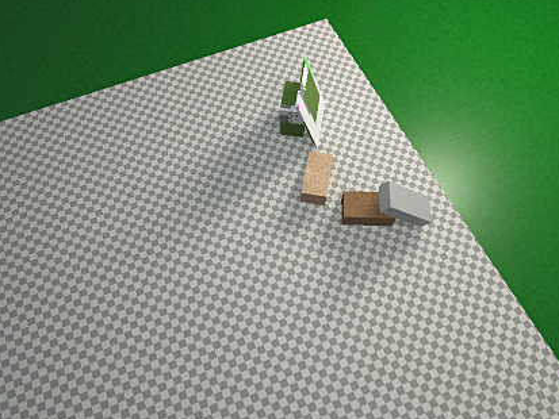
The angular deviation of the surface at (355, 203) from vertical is 90 degrees.
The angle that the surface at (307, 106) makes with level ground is 71 degrees.
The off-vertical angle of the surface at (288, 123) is 0 degrees.
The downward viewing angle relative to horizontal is 64 degrees.
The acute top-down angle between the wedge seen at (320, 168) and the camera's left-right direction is 80 degrees.
